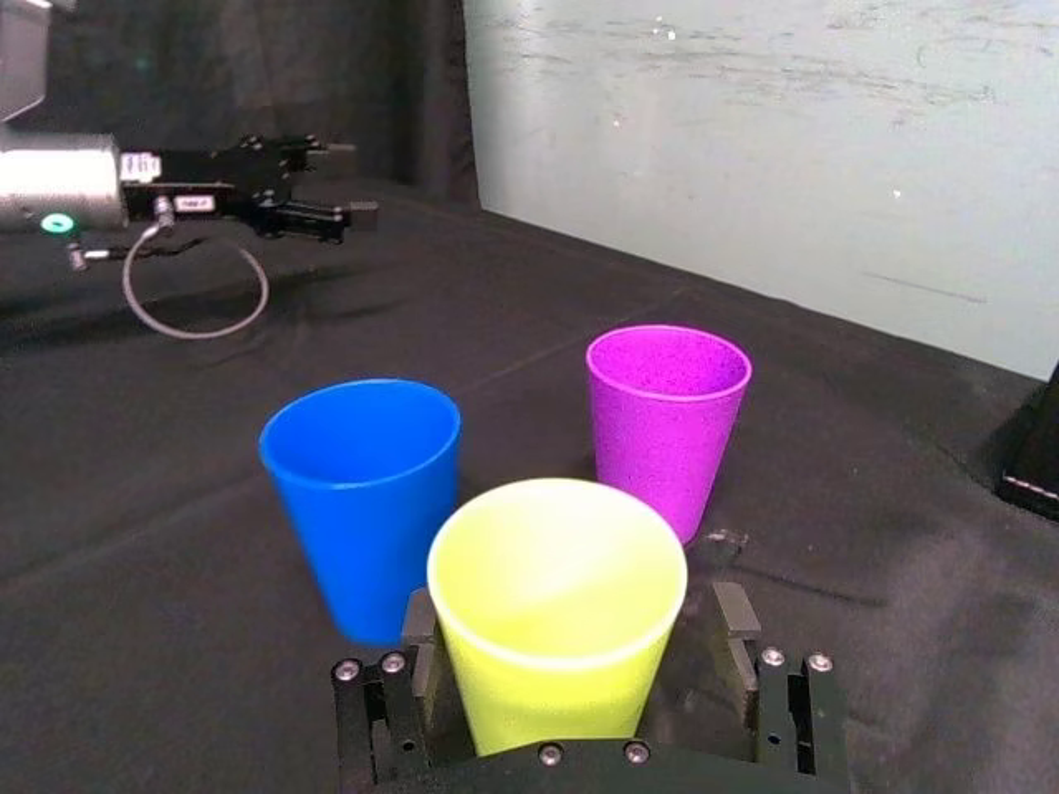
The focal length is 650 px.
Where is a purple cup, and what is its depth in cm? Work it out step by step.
Pixel: (666, 422)
Edges: (590, 401), (725, 449)
Size in the image = sqrt((725 - 590)^2 + (449 - 401)^2) = 143 px
True size ≈ 5.6 cm
Distance from the camera = focal length * true size / size in the image = 650 * 5.6 / 143 = 25.5 cm
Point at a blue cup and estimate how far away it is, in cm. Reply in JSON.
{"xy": [361, 495], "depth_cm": 18.5}
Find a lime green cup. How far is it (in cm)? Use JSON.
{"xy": [555, 616], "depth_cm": 19.3}
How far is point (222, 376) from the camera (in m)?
0.413
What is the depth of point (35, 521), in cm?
29.3
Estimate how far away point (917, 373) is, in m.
0.418
